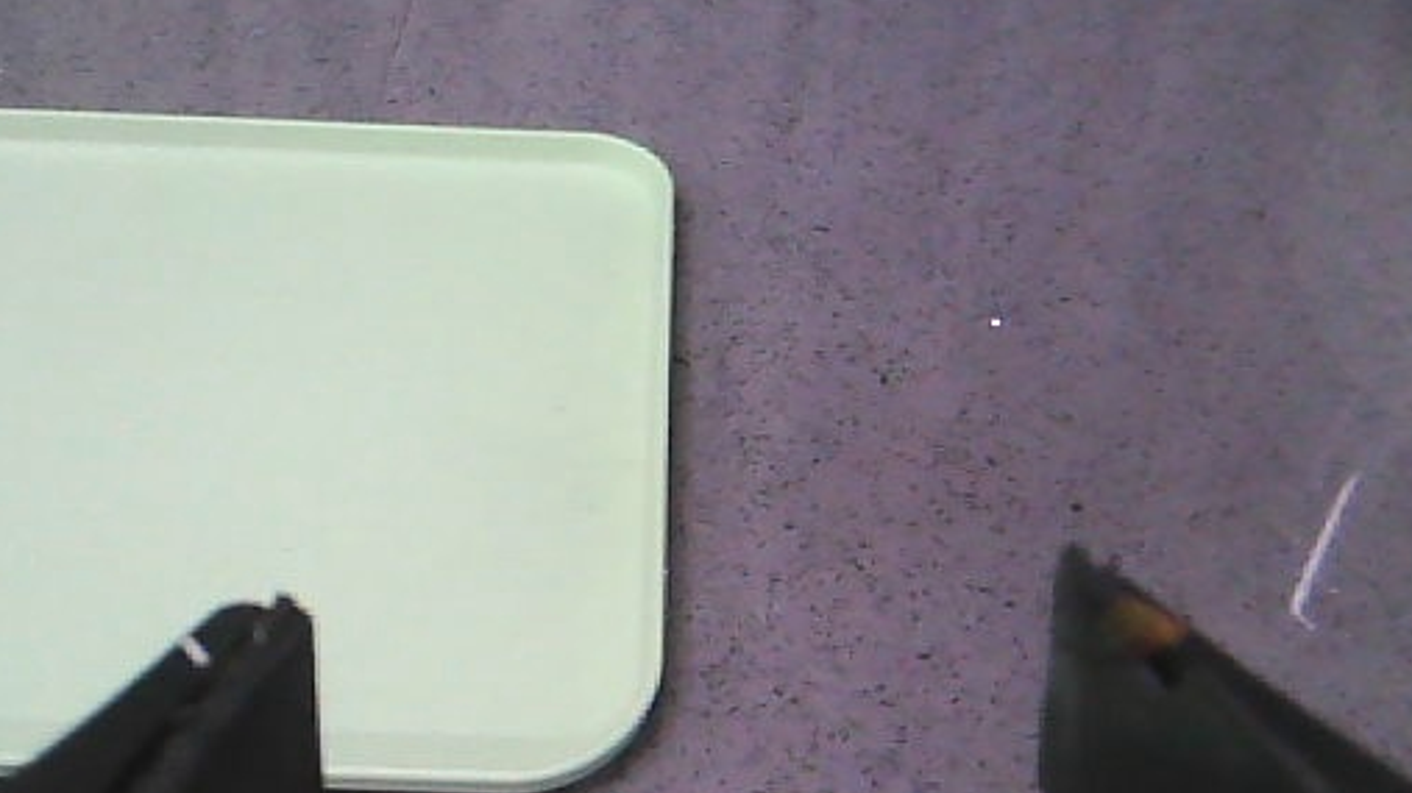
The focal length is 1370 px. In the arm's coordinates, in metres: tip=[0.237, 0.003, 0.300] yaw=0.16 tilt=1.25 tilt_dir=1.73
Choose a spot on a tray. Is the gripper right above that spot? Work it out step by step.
Tray: pixel (112, 377)
Spot straight below the gripper: below the picture
Offset right in the picture ≈ -0.166 m
Offset up in the picture ≈ 0.243 m
Picture right, in the arm's axes = (cos(yaw), sin(yaw)) = (cos(0.16), sin(0.16)) = (0.987, 0.159)
Picture up, in the arm's axes = (-sin(yaw), cos(yaw)) = (-0.159, 0.987)
Move = offset right × picture right + offset up × picture up = -0.166 × (0.987, 0.159) + 0.243 × (-0.159, 0.987) = (-0.202, 0.213) m
Target = tip + move = (0.237, 0.003) + (-0.202, 0.213) = (0.035, 0.216) m
Distance to move = √((-0.202)² + 0.213²) = 0.294 m
Lined up (within 0.02 m)? 0.294 ≥ 0.02, so no
